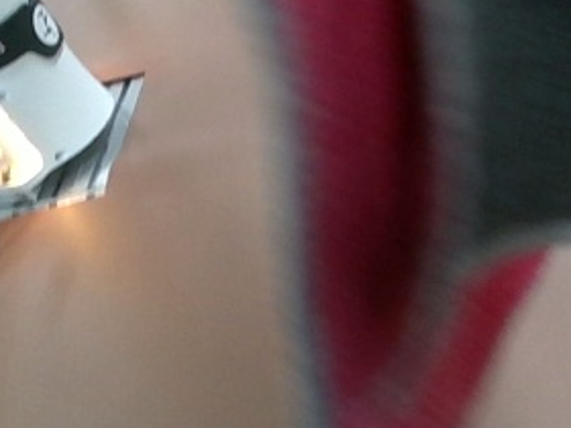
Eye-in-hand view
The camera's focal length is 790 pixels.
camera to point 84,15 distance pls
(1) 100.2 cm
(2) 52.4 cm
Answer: 1
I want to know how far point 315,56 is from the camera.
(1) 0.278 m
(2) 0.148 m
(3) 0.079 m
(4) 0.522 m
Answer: 2
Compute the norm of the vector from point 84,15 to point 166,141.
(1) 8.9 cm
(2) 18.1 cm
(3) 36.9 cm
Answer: 3
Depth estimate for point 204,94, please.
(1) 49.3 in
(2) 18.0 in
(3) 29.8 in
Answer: 3
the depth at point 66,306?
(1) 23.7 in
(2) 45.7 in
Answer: 1
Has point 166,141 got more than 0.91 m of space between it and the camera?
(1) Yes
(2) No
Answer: 2
